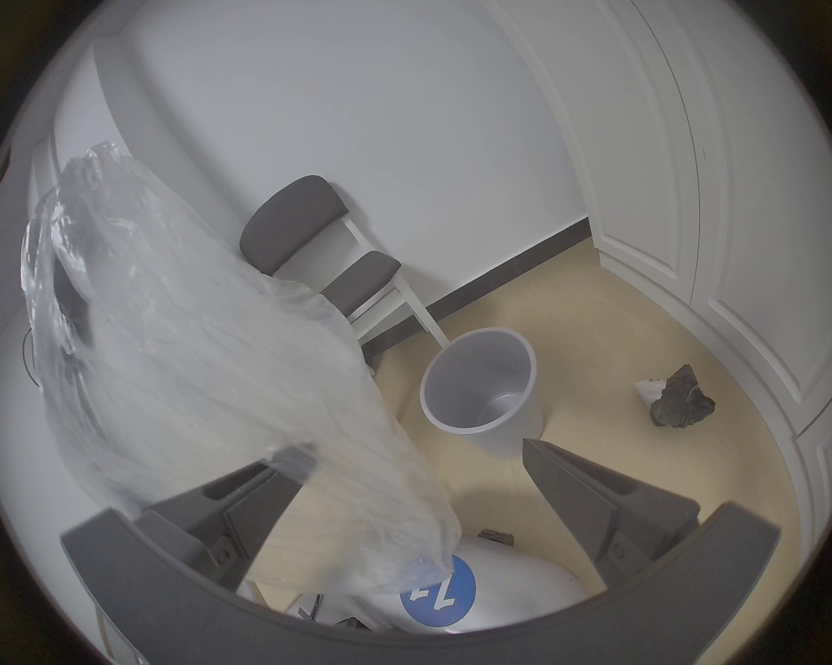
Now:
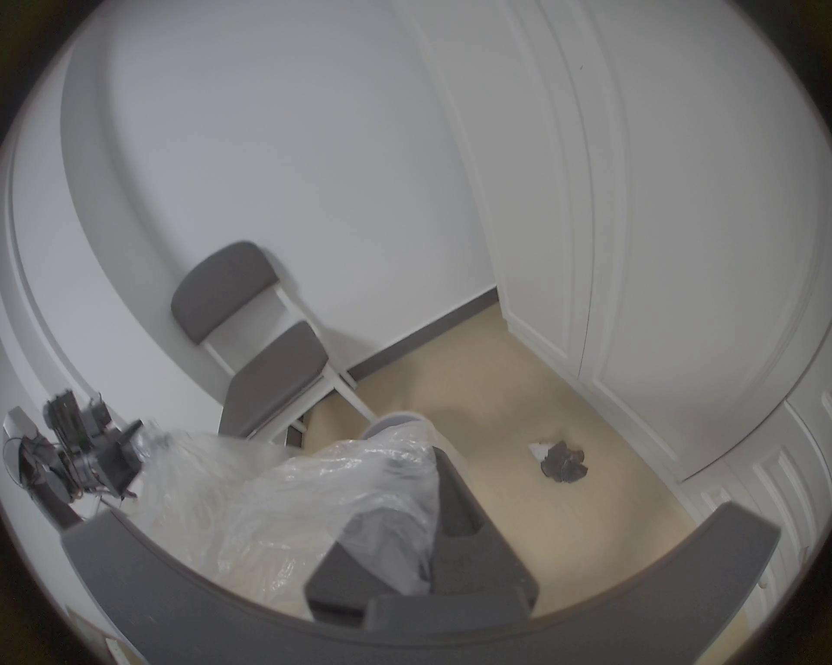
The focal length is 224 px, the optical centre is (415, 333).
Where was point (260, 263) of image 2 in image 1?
[328, 194]
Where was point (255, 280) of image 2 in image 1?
[323, 212]
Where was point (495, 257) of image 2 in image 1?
[580, 169]
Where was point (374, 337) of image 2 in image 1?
[451, 275]
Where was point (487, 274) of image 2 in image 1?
[575, 205]
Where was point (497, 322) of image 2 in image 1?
[587, 258]
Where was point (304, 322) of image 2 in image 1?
[375, 251]
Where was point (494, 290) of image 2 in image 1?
[584, 221]
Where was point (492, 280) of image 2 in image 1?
[581, 211]
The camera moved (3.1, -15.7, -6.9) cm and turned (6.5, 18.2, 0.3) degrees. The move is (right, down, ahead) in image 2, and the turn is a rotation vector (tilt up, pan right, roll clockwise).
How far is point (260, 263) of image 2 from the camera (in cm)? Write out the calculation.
Same point in image 1: (328, 194)
Lens distortion: too large to triangulate
Depth: about 63.3 cm
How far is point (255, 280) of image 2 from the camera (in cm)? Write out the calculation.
Same point in image 1: (323, 212)
Lens distortion: too large to triangulate
Depth: about 63.8 cm
